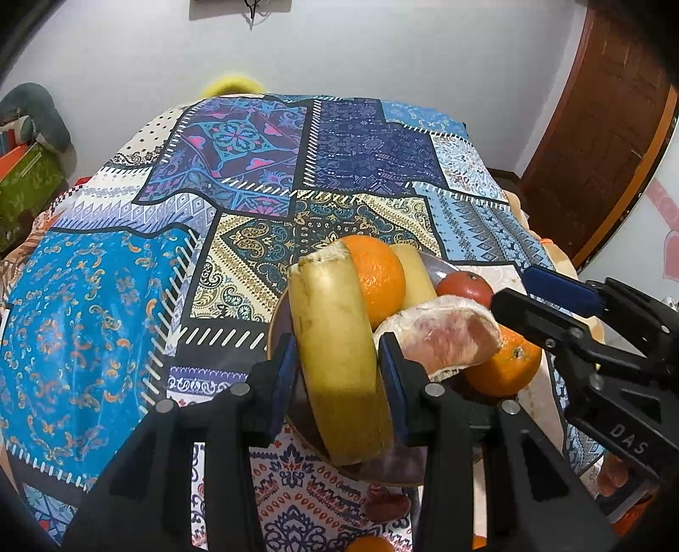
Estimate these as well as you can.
Query: Guess how far pixel <461, 462> is from the lens. Give it in inches.
Result: 1.8in
Query: How far is pixel <461, 462> away from pixel <480, 422>? Give it in inches.
Result: 0.8in
Query: the camera and pixel <526, 183> less than 50in apart? Write 1 for yes and 0 for no.
Result: 0
Query: I'm trying to figure out if pixel <164, 219> or pixel <348, 398> is closer to the camera. Which?
Result: pixel <348, 398>
Query: Give an estimate of the distance between pixel <526, 183> and pixel <348, 398>. Give it in inches.
Result: 88.7in
Query: Between pixel <363, 322> and pixel <480, 422>, what's closest to the camera?
Result: pixel <480, 422>
